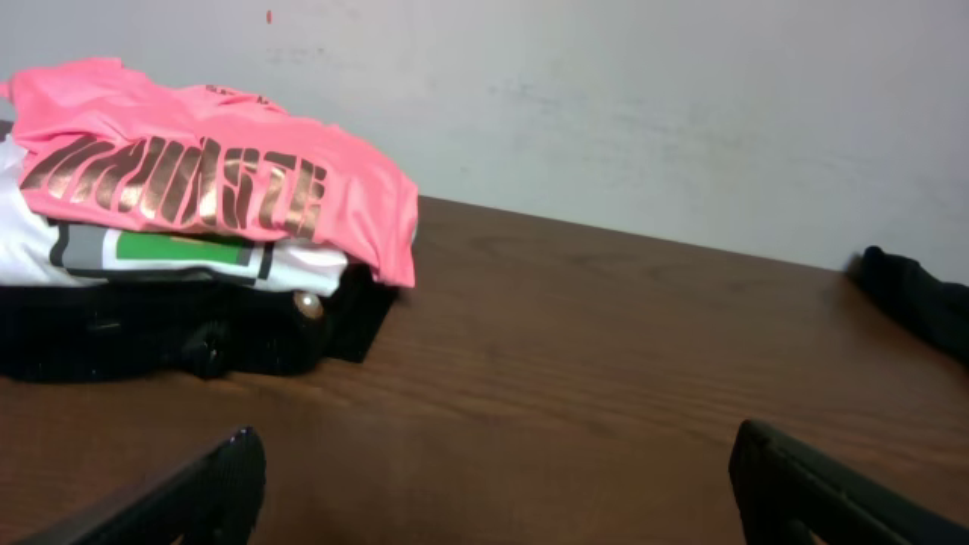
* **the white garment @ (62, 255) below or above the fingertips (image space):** above
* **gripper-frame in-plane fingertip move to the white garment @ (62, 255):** 23.0 centimeters left, 3.5 centimeters down
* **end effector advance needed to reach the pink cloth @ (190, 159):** 22.5 centimeters
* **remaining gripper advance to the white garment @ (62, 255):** 17.0 centimeters
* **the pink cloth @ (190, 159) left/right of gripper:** left
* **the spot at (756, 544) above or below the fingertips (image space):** below
